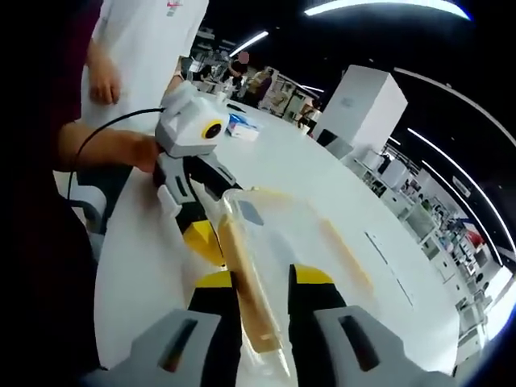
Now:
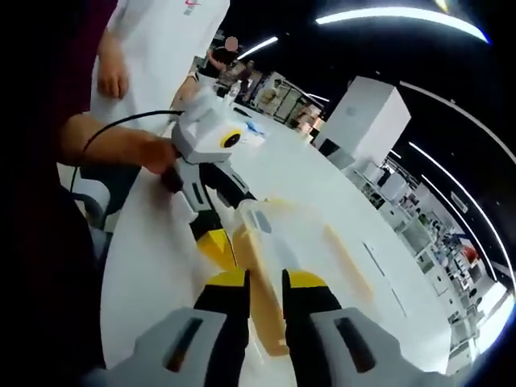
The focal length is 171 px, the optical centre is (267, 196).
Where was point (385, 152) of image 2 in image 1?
[384, 139]
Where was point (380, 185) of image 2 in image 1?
[380, 172]
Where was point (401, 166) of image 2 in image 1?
[401, 153]
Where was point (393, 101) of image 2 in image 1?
[389, 87]
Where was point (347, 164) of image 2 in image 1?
[346, 153]
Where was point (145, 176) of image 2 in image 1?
[137, 176]
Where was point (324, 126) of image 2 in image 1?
[321, 117]
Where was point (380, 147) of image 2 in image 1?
[378, 134]
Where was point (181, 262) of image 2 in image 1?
[171, 258]
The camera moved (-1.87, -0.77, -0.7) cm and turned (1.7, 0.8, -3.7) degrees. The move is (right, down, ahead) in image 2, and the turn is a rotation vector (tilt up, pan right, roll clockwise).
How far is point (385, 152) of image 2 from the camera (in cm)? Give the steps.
Same point in image 1: (384, 139)
Lens distortion: too large to triangulate
Depth by eye ≈ 293.6 cm
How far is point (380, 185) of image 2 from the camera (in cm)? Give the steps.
Same point in image 1: (380, 172)
Lens distortion: too large to triangulate
Depth by eye ≈ 248.4 cm
